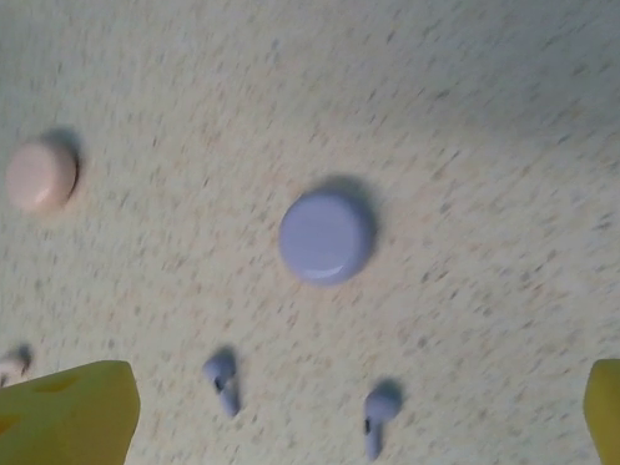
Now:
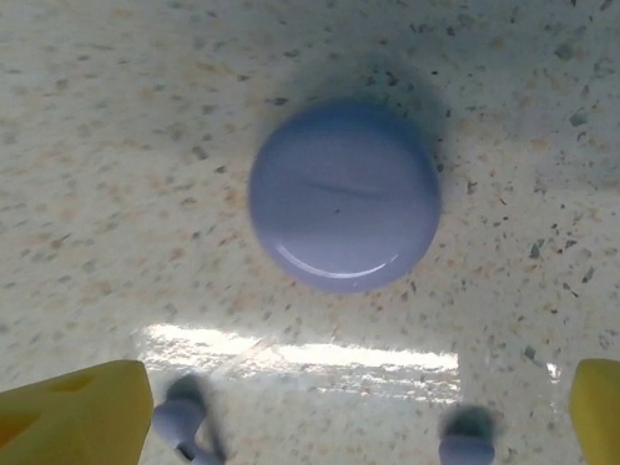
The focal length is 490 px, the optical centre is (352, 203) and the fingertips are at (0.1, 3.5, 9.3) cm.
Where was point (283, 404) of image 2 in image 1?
[279, 371]
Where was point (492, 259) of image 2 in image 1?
[402, 281]
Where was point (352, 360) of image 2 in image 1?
[322, 341]
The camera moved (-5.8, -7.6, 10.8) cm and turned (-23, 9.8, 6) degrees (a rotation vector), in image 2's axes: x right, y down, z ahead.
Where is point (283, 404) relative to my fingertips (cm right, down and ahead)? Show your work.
In image 1: (279, 371)
Lens distortion: small
Corrected for the turn = (279, 371) rotated by (23, -9.8, -6) degrees = (204, 181)
Shift in y = 181 − 404 = -223 px
Pixels from centre = 181 − 203 = -22 px
Depth = (focal length × move down − pixels from centre × move ahead) / shift = (490 × (-7.6) − (-22) × 10.8) / (-223) = (-3724 − (-237.6)) / (-223) = -3486.4 / (-223) = 15.6 cm
Right of the camera = (x − centre x) × depth / focal length = (283 − 352) × 15.6 / 490 = -2.2 cm
Down from the camera = (y − centre y) × depth / focal length = (404 − 203) × 15.6 / 490 = 6.4 cm
From the fingertips = (right, down, depth) − fingertips = (-2.2, 6.4, 15.6) − (0.1, 3.5, 9.3) = (-2.3, 2.9, 6.3) cm
If I closed now, would that point be between the fingertips? no
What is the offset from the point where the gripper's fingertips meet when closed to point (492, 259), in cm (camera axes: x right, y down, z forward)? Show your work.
In image 1: (402, 281)
Lens distortion: small
Corrected for the turn = (402, 281) rotated by (23, -9.8, -6) degrees = (315, 80)
Shift in y = 80 − 259 = -179 px
Pixels from centre = 80 − 203 = -123 px
Depth = (focal length × move down − pixels from centre × move ahead) / shift = (490 × (-7.6) − (-123) × 10.8) / (-179) = (-3724 − (-1328.4)) / (-179) = -2395.6 / (-179) = 13.4 cm
Right of the camera = (x − centre x) × depth / focal length = (492 − 352) × 13.4 / 490 = 3.8 cm
Down from the camera = (y − centre y) × depth / focal length = (259 − 203) × 13.4 / 490 = 1.5 cm
From the fingertips = (right, down, depth) − fingertips = (3.8, 1.5, 13.4) − (0.1, 3.5, 9.3) = (3.7, -2.0, 4.1) cm
If I closed now, would that point be between the fingertips? no
